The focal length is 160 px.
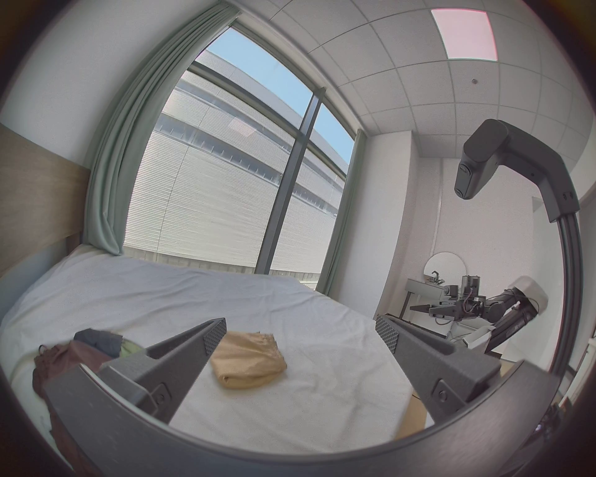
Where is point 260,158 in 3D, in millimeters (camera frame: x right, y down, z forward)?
(-379, -823, 1527)

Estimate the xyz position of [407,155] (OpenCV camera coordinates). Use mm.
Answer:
(1628, -1231, 1937)

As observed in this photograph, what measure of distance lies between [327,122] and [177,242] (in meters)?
2.408

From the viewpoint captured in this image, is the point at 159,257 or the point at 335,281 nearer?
the point at 159,257

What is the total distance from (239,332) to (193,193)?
3.660ft

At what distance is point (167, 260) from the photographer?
3.485 ft

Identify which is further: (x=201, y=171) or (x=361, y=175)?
(x=361, y=175)

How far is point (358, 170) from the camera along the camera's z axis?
2365 millimetres

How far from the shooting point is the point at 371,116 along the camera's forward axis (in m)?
1.994

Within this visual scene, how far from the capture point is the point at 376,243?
203.6 cm

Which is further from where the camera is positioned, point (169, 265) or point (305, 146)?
point (305, 146)

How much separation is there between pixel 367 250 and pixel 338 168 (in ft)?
4.221

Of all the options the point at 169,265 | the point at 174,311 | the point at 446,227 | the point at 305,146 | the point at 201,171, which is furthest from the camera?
the point at 446,227

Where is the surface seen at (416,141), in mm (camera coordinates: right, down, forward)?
(2016, -1650, 2081)

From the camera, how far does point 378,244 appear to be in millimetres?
2013

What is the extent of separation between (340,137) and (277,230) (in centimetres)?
185.7

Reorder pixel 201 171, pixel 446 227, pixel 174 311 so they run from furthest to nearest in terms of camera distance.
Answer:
1. pixel 446 227
2. pixel 201 171
3. pixel 174 311

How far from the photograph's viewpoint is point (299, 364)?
0.499m

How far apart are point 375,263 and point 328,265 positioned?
0.636 metres

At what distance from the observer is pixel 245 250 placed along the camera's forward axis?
1603mm

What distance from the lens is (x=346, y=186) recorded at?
2.290m

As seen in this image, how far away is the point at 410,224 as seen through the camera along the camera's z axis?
2.237 metres

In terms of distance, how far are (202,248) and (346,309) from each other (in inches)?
52.66
